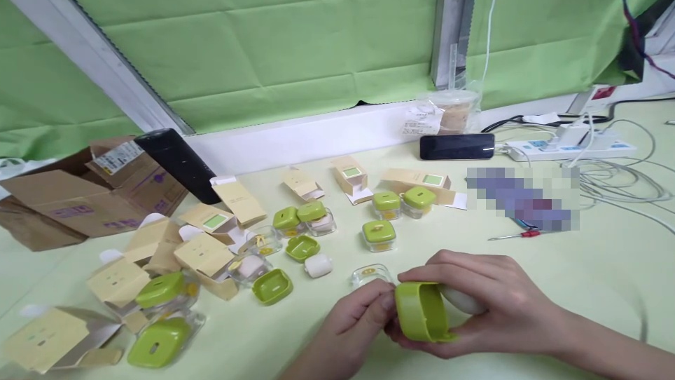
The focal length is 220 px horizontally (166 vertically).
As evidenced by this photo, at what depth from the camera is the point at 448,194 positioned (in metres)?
0.39

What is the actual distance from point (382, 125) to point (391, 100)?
0.12 metres

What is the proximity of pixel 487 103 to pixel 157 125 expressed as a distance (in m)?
0.85

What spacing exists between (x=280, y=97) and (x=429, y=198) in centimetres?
50.7

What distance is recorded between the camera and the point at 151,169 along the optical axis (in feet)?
1.65

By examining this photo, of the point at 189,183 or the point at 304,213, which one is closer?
the point at 304,213

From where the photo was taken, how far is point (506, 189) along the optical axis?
401 mm

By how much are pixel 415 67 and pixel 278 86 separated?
37.8 cm

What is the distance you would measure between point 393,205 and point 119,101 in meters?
0.66

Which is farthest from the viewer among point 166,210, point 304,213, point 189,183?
point 166,210

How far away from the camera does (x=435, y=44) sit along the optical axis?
18.88 inches

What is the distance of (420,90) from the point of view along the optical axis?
23.36 inches

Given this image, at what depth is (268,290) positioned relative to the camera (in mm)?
345

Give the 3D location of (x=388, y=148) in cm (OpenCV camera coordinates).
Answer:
(14.4, -15.5, 60.6)

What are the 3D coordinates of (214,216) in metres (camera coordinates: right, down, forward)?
(-0.218, 0.059, 0.429)

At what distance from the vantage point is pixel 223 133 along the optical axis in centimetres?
55.2

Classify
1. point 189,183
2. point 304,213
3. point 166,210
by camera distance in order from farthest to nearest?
point 166,210
point 189,183
point 304,213

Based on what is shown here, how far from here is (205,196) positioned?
0.52 m

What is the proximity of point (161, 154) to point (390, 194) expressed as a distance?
0.42 m

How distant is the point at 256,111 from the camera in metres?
0.60

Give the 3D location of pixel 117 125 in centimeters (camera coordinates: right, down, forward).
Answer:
(-57.5, -23.0, 59.4)
